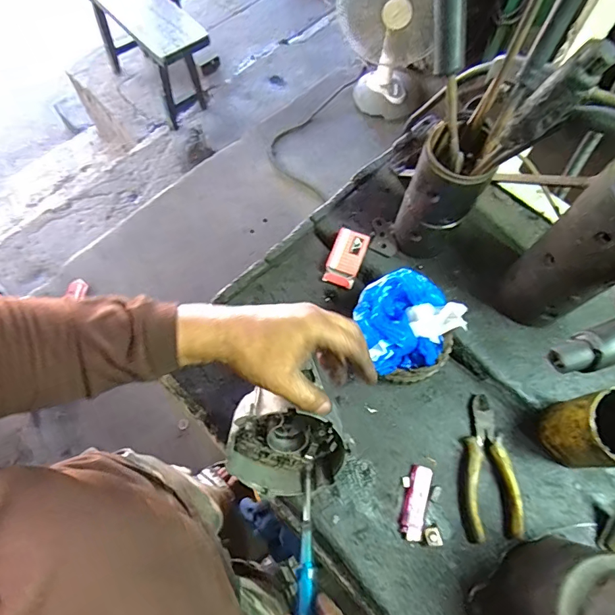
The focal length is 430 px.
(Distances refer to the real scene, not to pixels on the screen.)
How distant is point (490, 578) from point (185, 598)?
1.158 ft

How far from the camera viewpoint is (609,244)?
393mm

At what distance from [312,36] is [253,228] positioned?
1.520 m

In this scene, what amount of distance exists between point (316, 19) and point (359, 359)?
2696 mm

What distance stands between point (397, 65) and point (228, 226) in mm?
960

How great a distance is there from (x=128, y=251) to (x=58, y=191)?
36.85 inches

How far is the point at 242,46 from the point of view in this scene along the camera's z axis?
2369mm

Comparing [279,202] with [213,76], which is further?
[213,76]

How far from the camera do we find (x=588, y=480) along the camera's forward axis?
492 millimetres

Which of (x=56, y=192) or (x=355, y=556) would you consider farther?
(x=56, y=192)

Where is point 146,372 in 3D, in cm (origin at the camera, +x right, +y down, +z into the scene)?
(-13.7, 5.5, 36.1)

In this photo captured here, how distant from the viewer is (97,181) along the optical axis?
6.670 feet

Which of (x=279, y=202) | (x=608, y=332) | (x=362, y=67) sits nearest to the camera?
(x=608, y=332)

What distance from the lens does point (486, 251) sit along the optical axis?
60.0 cm

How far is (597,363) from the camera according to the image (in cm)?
29.9

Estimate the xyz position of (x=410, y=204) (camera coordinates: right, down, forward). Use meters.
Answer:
(0.128, -0.128, 0.528)

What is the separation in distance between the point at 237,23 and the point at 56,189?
136.8cm

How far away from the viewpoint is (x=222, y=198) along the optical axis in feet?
5.385

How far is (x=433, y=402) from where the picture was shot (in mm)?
533

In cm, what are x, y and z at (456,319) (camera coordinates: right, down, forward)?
(17.0, 1.3, 48.6)

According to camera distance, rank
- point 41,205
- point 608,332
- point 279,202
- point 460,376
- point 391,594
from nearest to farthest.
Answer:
point 608,332
point 391,594
point 460,376
point 279,202
point 41,205

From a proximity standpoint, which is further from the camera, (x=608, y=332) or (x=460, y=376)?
(x=460, y=376)

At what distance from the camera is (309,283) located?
591mm
